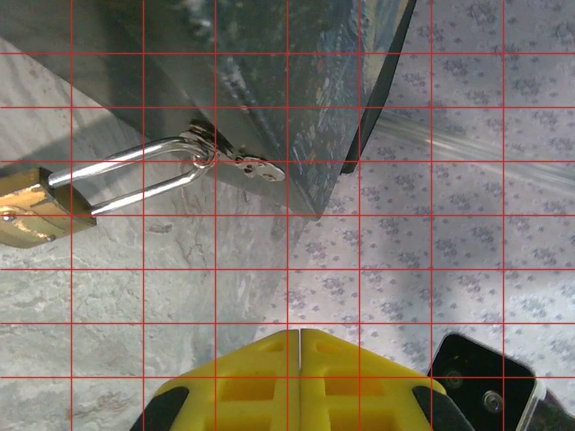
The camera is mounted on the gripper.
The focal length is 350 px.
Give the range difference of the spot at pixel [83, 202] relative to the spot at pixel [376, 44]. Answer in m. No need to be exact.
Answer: Approximately -0.06 m
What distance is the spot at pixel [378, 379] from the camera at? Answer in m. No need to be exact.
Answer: Approximately 0.07 m
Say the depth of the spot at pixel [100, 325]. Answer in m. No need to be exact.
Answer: Approximately 0.20 m
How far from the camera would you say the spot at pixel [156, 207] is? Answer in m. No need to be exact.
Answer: Approximately 0.21 m
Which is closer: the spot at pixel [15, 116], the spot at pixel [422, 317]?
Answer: The spot at pixel [15, 116]
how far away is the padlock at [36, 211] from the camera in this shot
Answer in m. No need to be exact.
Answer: Approximately 0.11 m
